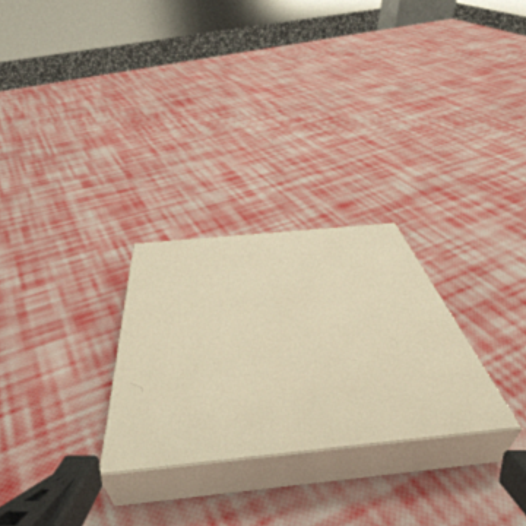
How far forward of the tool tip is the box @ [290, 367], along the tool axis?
9.2 cm

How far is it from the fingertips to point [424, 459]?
9.7 cm

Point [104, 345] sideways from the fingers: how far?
left: 9.3 cm

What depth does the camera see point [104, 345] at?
24.8 cm

